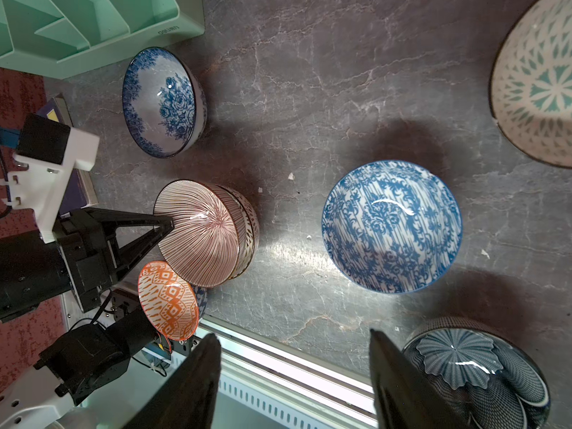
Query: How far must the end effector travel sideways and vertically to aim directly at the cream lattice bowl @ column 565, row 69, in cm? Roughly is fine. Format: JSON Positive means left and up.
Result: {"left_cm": -22, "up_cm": 10}
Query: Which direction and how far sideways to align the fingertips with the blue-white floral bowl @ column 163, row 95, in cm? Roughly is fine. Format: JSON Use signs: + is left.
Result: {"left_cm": 18}
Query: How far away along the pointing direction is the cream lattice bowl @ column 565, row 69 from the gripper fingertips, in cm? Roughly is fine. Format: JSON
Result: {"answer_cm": 16}
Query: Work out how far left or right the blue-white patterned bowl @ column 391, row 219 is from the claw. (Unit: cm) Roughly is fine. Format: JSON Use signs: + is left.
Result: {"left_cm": -11}
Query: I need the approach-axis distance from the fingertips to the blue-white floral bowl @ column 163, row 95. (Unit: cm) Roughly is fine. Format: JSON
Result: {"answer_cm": 30}
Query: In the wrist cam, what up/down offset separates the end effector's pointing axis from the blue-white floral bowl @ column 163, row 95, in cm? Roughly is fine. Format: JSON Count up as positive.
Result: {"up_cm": 7}
